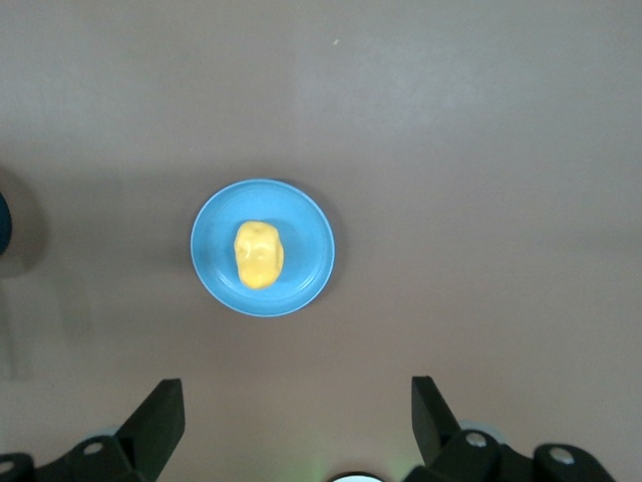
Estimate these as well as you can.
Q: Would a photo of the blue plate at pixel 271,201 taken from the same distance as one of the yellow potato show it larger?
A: yes
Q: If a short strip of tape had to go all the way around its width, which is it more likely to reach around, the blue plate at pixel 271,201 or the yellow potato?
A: the yellow potato
